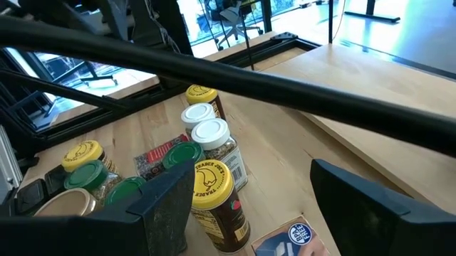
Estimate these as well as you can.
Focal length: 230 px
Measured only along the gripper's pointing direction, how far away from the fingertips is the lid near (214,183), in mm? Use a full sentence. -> Depth-wise, along the approach, the lid near (214,183) lies in front of the fingers by 78 mm.
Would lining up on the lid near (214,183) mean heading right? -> No.
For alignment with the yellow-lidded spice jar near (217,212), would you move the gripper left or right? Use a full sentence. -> With respect to the fingers, the yellow-lidded spice jar near (217,212) is located on the left.
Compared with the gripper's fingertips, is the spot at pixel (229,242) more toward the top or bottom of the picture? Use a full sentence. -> The spot at pixel (229,242) is nearer the bottom of the picture than the gripper's fingertips.
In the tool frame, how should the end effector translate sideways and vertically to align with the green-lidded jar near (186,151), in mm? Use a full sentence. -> The in-plane displacement from the gripper axis to the green-lidded jar near (186,151) amounts to 60 mm left and 54 mm down.
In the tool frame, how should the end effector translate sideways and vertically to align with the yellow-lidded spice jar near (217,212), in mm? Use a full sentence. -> To center the yellow-lidded spice jar near (217,212) on the tool axis, the gripper moves 24 mm left and 85 mm down.
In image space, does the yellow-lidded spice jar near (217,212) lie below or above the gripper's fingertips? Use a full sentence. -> In the image, the yellow-lidded spice jar near (217,212) is below the gripper's fingertips.
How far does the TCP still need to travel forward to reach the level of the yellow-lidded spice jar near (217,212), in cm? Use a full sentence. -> The forward distance from the fingertips along the tool axis to the yellow-lidded spice jar near (217,212) is 6.9 cm.
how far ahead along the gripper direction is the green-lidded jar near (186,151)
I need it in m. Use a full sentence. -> Along the tool axis, the green-lidded jar near (186,151) sits beyond the tool tip by 0.128 m.
